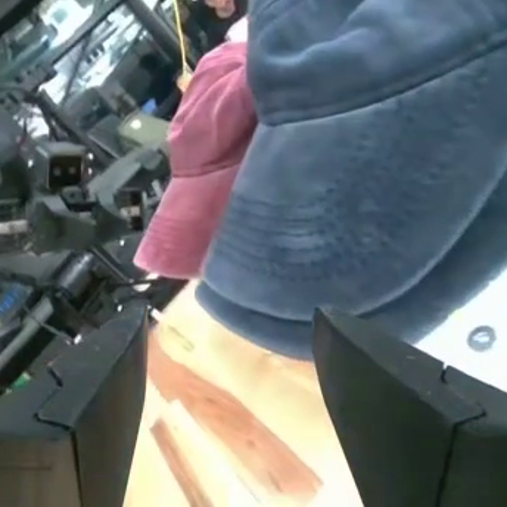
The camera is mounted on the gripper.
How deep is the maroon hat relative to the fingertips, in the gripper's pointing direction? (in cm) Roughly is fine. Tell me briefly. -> 14 cm forward.
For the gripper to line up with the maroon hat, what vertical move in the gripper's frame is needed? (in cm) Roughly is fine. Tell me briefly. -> Target offset 3 cm up.
